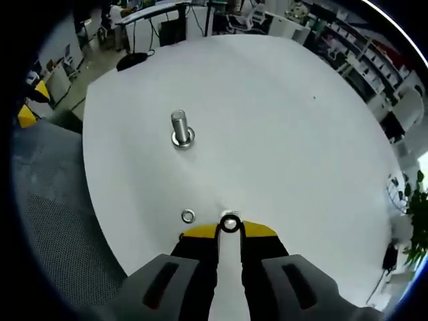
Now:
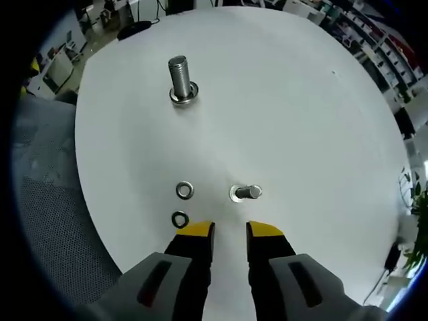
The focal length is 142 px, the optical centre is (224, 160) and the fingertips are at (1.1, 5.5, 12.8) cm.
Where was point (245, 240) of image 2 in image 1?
[239, 241]
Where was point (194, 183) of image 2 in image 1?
[195, 210]
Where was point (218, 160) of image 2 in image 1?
[213, 192]
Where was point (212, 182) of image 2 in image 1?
[210, 209]
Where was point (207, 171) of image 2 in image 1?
[205, 201]
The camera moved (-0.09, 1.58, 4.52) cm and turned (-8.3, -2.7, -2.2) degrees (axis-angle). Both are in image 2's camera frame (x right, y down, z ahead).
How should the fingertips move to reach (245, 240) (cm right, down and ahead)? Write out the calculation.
Same point in image 1: (239, 241)
Lens distortion: too large to triangulate
Depth ≈ 13.4 cm
Right of the camera ≈ 2.3 cm
Down from the camera ≈ 8.6 cm
From the fingertips = (right, down, depth) - fingertips = (2.3, 8.6, 13.4) - (1.1, 5.5, 12.8) = (1.2, 3.1, 0.6) cm
Between the fingers? no
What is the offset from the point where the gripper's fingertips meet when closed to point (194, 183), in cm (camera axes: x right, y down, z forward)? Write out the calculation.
Same point in image 1: (195, 210)
Lens distortion: small
Without the rotation = (195, 210) rotated by (8.3, 2.7, 2.2) degrees = (201, 187)
Parallax in x = 201 - 194 = 7 px, too small to triangulate
Depth ≈ 14.3 cm
Right of the camera = (x - centre x) · depth / focal length = (194 - 224) · 14.3 / 142 = -3.0 cm
Down from the camera = (y - centre y) · depth / focal length = (183 - 160) · 14.3 / 142 = 2.3 cm
From the fingertips = (right, down, depth) - fingertips = (-3.0, 2.3, 14.3) - (1.1, 5.5, 12.8) = (-4.1, -3.2, 1.5) cm
Between the fingers? no
